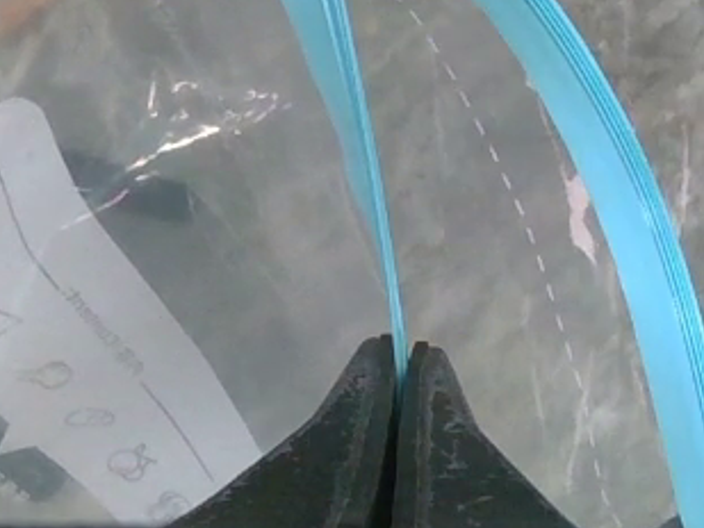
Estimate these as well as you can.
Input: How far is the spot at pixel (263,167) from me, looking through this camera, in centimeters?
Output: 30.6
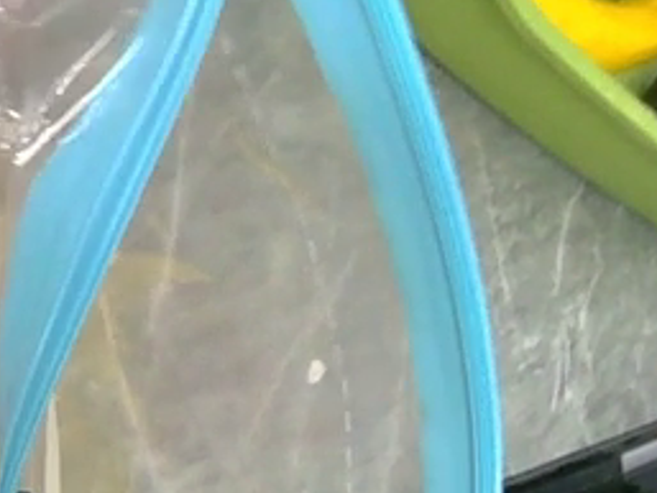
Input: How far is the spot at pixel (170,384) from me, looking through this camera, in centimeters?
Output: 44.1
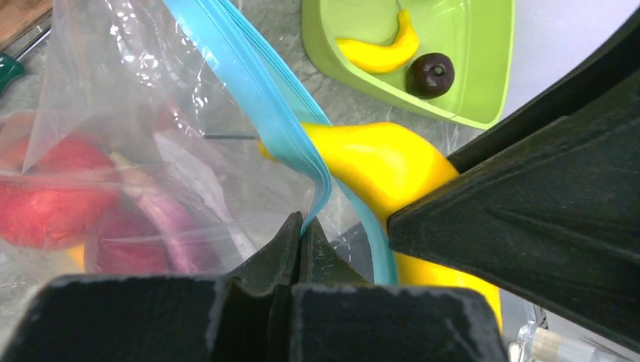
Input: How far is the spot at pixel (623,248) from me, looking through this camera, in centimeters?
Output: 7.3
